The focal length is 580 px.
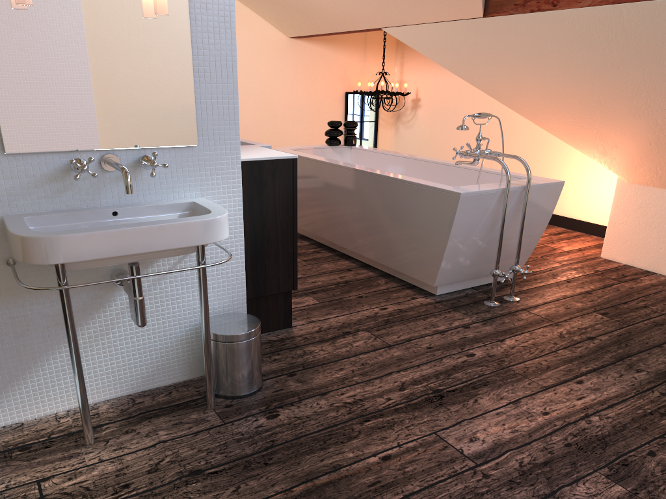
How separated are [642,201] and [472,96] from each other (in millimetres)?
2311

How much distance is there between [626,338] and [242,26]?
4419mm

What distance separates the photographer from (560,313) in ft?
10.2

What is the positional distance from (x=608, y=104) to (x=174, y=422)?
3.06m

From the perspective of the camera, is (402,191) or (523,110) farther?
(523,110)

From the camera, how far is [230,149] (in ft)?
6.98

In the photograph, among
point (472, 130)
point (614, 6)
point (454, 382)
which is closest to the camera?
point (454, 382)

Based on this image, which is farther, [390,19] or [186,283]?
[390,19]

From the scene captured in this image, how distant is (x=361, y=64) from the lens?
628cm

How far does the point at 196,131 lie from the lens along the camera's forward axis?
6.64ft

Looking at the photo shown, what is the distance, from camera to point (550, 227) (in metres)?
4.95

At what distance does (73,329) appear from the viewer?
5.62 ft

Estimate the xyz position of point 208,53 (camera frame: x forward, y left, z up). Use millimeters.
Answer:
(1986, 429, 755)

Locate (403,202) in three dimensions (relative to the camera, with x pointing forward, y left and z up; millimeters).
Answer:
(3235, -396, 394)

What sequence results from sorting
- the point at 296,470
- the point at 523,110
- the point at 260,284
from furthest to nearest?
the point at 523,110, the point at 260,284, the point at 296,470

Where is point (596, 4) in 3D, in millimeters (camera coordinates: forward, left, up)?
(3049, -1392, 1417)

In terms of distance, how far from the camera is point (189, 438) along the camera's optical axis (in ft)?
6.52

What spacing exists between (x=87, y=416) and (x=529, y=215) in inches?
97.2

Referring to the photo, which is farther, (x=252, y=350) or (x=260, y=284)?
(x=260, y=284)

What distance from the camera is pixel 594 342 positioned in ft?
9.08

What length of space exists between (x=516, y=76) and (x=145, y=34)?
2.78 meters

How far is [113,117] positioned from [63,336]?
0.78m

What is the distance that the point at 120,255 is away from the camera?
5.55 ft
